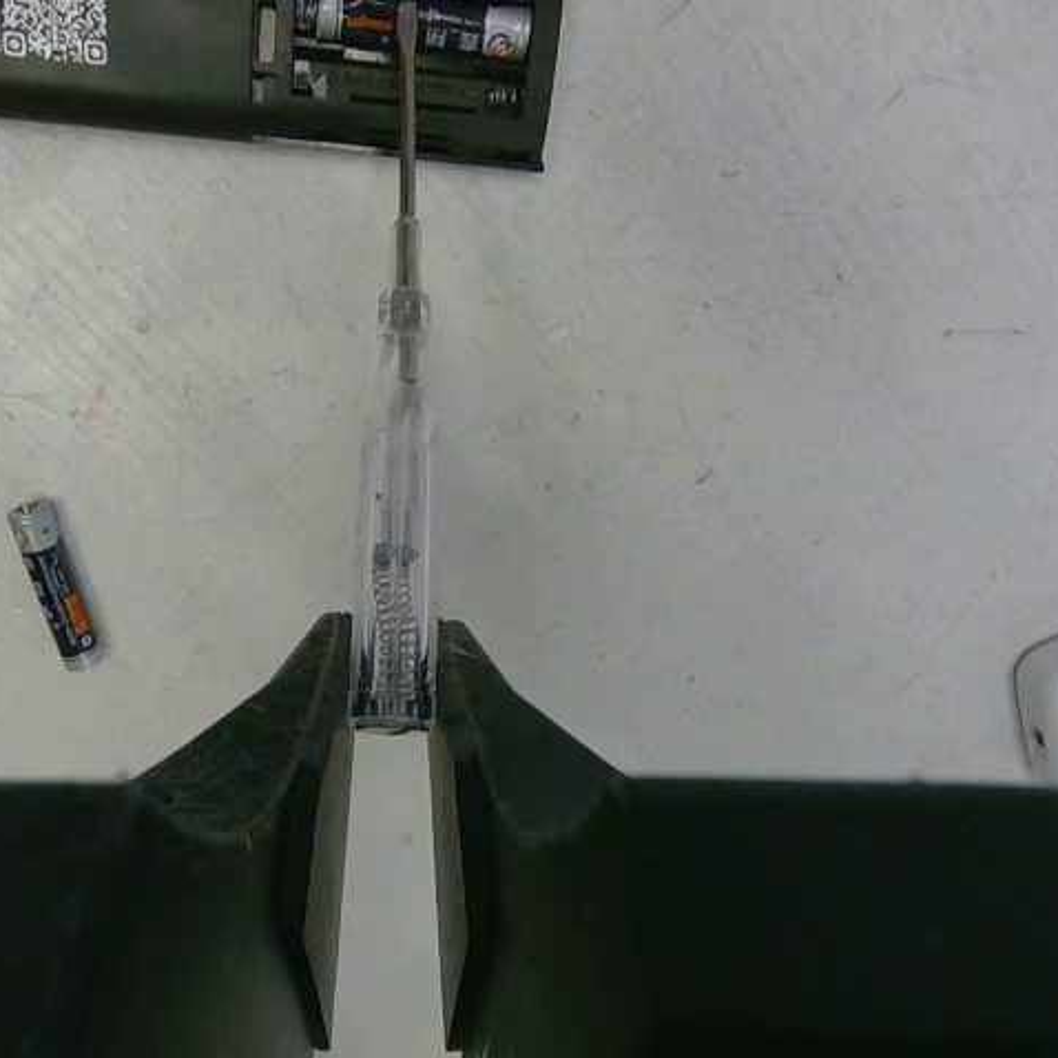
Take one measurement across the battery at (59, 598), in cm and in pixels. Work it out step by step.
Real span: about 4.3 cm
Edges: (28, 503), (83, 669)
Span in pixels = sqrt((83 - 28)^2 + (669 - 503)^2) = 175 px
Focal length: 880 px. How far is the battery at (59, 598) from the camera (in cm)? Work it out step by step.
Distance from the camera = focal length * real span / span in pixels = 880 * 4.3 / 175 = 21.6 cm
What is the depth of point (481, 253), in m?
0.20
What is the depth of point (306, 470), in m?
0.21
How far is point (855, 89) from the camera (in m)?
0.19
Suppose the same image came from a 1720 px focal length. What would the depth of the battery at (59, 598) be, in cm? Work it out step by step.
Distance from the camera = focal length * real span / span in pixels = 1720 * 4.3 / 175 = 42.3 cm
